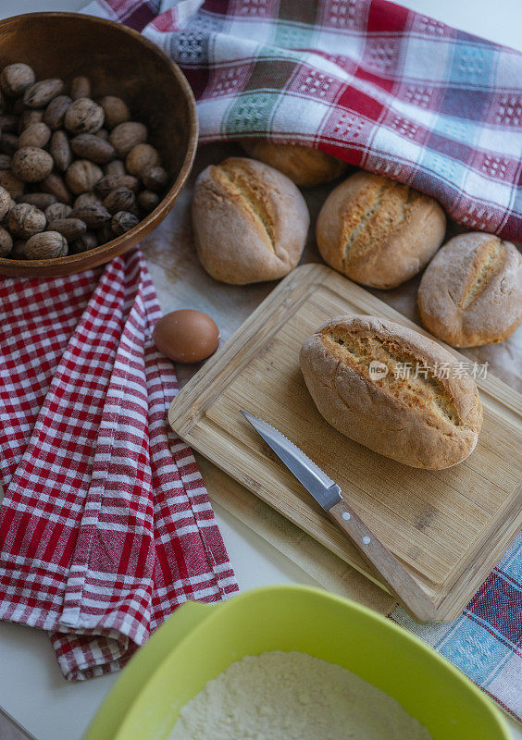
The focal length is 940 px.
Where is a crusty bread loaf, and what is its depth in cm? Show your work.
Location: (389, 395)
Opposite edges: (309, 338), (476, 443)
Apparent size = √((476 - 309)² + (443 - 338)²) = 197 px
Physical size ≈ 15.1 cm
Depth = focal length × physical size / apparent size = 940 × 15.1 / 197 = 72.1 cm
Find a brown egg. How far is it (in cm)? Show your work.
Location: (186, 336)
Opposite edges: (153, 333), (218, 338)
Apparent size = √((218 - 153)² + (338 - 333)²) = 65 px
Physical size ≈ 5.4 cm
Depth = focal length × physical size / apparent size = 940 × 5.4 / 65 = 78.1 cm
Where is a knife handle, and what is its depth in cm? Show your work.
Location: (384, 563)
Opposite edges: (334, 504), (432, 621)
Apparent size = √((432 - 334)² + (621 - 504)²) = 153 px
Physical size ≈ 11.4 cm
Depth = focal length × physical size / apparent size = 940 × 11.4 / 153 = 70.0 cm
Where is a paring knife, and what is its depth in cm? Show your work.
Location: (347, 521)
Opposite edges: (242, 410), (434, 619)
Apparent size = √((434 - 242)² + (619 - 410)²) = 284 px
Physical size ≈ 21.6 cm
Depth = focal length × physical size / apparent size = 940 × 21.6 / 284 = 71.5 cm
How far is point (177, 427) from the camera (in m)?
0.764
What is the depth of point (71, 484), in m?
0.746
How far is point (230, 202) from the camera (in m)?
0.800
